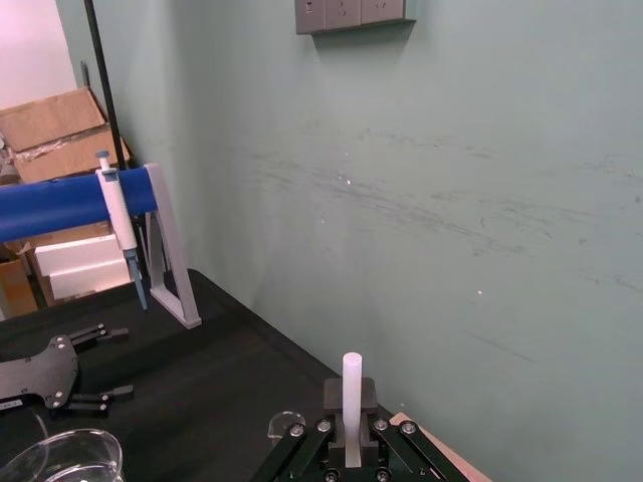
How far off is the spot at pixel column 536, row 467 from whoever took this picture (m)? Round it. roughly 0.70 meters
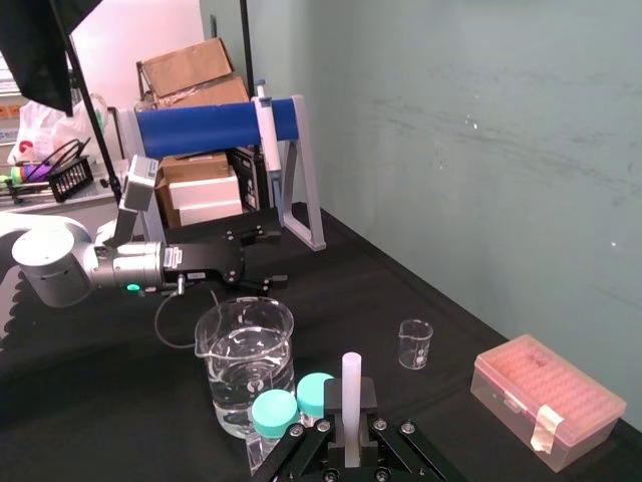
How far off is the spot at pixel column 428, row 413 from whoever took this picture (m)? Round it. roughly 0.44 meters
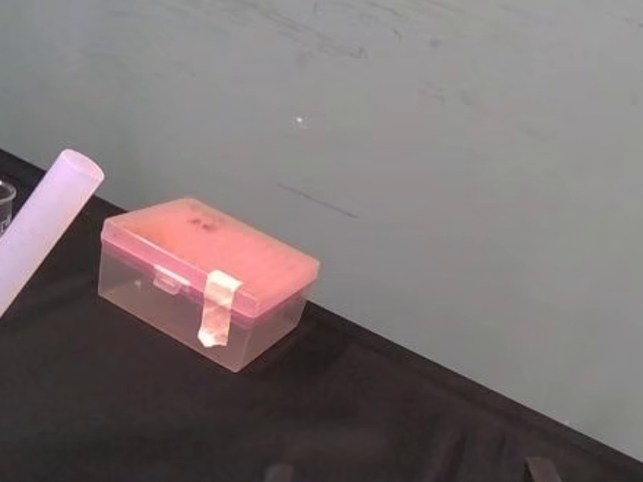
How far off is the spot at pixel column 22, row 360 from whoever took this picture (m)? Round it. roughly 0.32 meters
